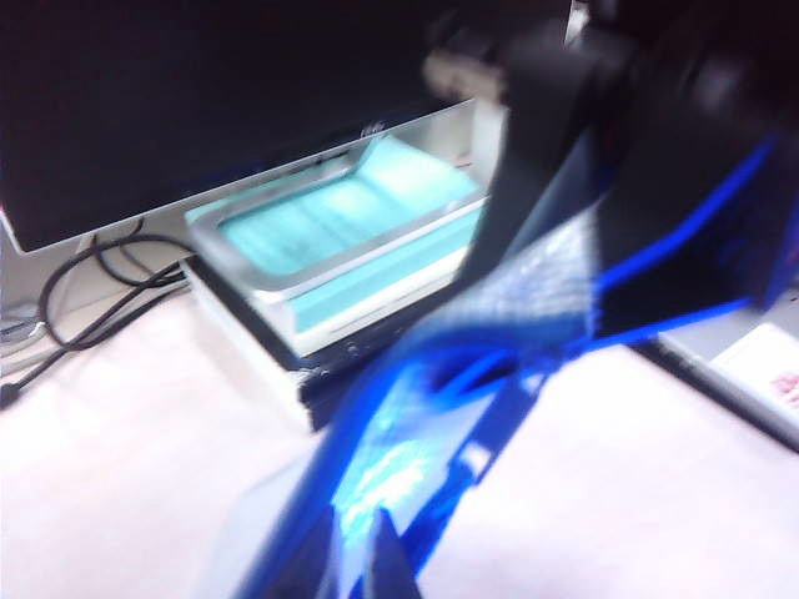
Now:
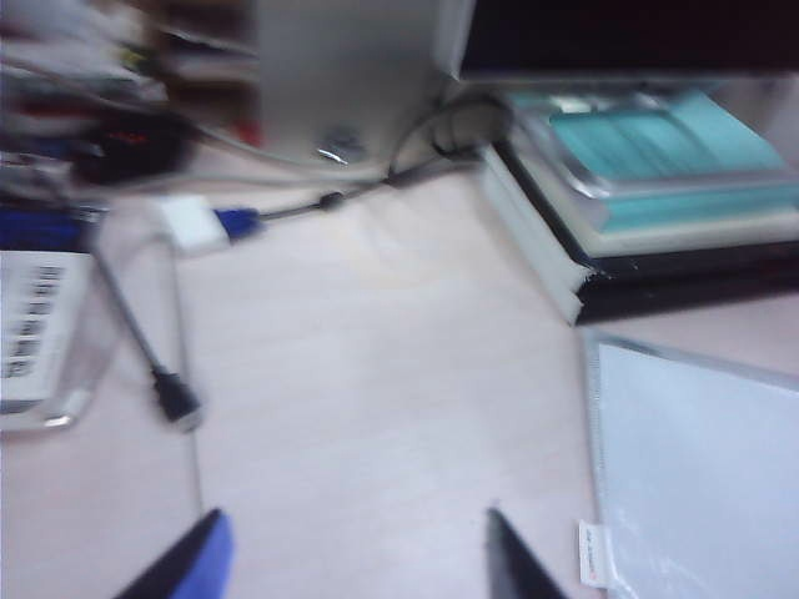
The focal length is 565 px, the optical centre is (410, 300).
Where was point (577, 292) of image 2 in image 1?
[301, 399]
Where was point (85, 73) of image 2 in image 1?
out of view
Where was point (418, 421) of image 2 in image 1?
out of view
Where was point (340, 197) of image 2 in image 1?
[11, 388]
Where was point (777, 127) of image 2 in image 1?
[480, 142]
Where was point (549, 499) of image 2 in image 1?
out of view
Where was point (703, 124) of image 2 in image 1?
[391, 173]
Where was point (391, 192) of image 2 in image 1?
[83, 353]
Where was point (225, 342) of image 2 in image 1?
out of view
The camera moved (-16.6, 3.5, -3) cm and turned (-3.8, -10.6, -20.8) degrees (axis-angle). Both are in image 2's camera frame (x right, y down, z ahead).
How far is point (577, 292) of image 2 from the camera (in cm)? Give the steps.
In image 1: (301, 399)
Lens distortion: small
With the camera's turn undone = (301, 399) rotated by (3.8, 10.6, 20.8) degrees = (385, 334)
Disparity in x = 385 − 577 = -192 px
Pixels from centre = 385 − 410 = -25 px
Depth = (focal length × move right − pixels from centre × move ahead) ÷ disparity = (565 × (-16.6) − (-25) × (-3)) ÷ (-192) = (-9379 − 75) ÷ (-192) = -9454 ÷ (-192) = 49.2 cm
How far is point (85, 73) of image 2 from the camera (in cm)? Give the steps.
In image 1: out of view, so can't triangulate
Estimated depth ≈ 52.3 cm
